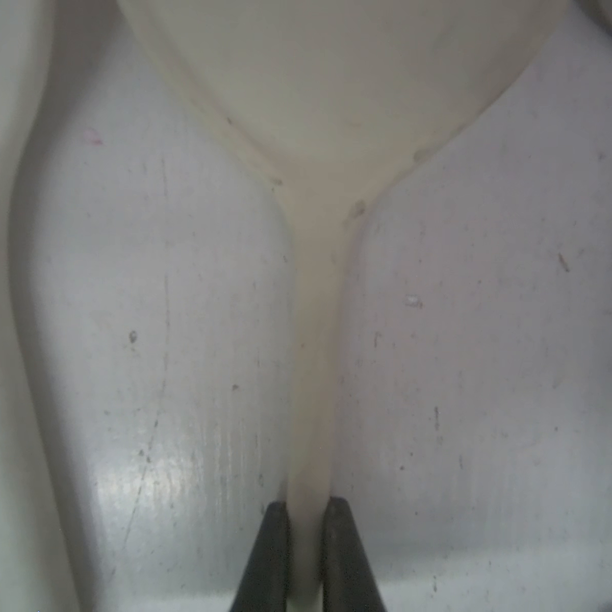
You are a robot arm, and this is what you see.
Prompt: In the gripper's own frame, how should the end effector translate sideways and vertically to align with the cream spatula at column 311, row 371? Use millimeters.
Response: 9 millimeters to the right and 36 millimeters up

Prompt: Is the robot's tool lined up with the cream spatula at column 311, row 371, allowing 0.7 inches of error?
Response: no

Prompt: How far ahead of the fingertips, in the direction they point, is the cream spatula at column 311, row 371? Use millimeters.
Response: 11 millimeters

